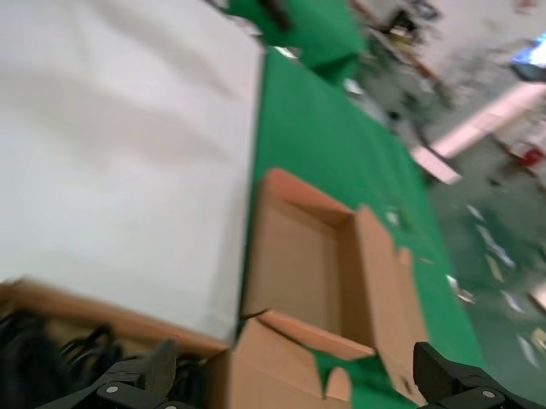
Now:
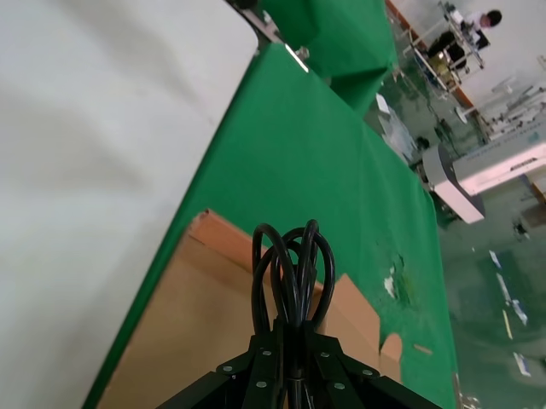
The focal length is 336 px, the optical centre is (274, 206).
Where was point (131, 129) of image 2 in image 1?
[207, 122]
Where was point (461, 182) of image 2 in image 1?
[436, 148]
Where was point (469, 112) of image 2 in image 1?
[430, 81]
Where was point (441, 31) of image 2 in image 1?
[393, 9]
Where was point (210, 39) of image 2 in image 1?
[230, 52]
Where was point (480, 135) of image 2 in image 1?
[444, 101]
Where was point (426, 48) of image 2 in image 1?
[382, 27]
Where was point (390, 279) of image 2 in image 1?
[393, 213]
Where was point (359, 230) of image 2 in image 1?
[364, 180]
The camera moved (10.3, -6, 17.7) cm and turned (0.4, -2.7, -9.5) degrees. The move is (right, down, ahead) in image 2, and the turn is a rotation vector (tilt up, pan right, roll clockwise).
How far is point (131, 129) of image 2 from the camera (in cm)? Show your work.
Same point in image 1: (207, 122)
Lens distortion: small
Without the rotation = (207, 122) rotated by (-0.4, 2.7, 9.5) degrees = (238, 117)
Disparity in x = 238 - 131 = 107 px
Pixels from centre = 238 - 274 = -36 px
Depth = (focal length * move right - pixels from centre * move ahead) / disparity = (336 * 10.3 - (-36) * 17.7) / 107 = (3460.8 - (-637.2)) / 107 = 4098 / 107 = 38.3 cm
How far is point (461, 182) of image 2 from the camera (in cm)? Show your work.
Same point in image 1: (436, 148)
Lens distortion: small
Without the rotation = (436, 148) rotated by (-0.4, 2.7, 9.5) degrees = (463, 178)
Disparity in y = 178 - 182 = -4 px, too small to triangulate
Estimated depth: about 280.1 cm
